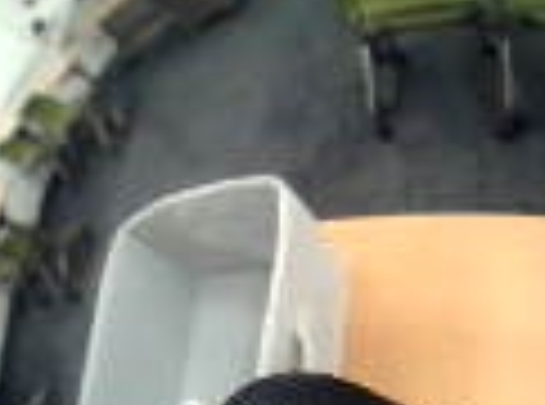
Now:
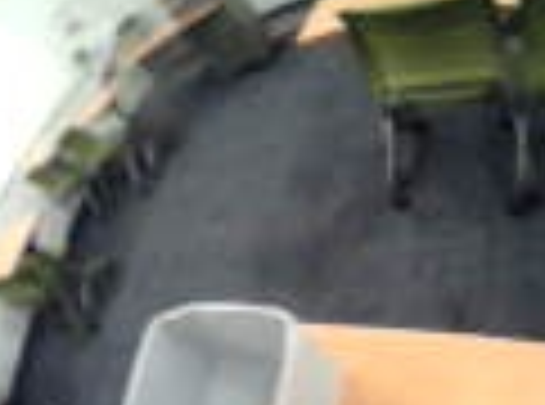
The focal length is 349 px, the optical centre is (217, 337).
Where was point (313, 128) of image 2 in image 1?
[284, 70]
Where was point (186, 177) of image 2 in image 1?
[157, 132]
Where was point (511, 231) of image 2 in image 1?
[500, 157]
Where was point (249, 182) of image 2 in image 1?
[223, 129]
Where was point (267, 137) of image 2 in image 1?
[238, 83]
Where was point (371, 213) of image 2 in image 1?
[354, 144]
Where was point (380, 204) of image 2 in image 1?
[363, 135]
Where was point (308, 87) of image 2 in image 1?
[278, 31]
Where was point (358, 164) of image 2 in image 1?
[336, 99]
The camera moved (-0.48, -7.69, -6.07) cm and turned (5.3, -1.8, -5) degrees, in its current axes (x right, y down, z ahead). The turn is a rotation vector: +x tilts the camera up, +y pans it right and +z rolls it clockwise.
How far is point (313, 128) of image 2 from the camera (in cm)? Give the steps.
In image 1: (284, 70)
Lens distortion: too large to triangulate
Depth ≈ 176.9 cm
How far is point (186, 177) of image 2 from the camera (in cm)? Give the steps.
In image 1: (157, 132)
Lens distortion: too large to triangulate
Depth ≈ 223.9 cm
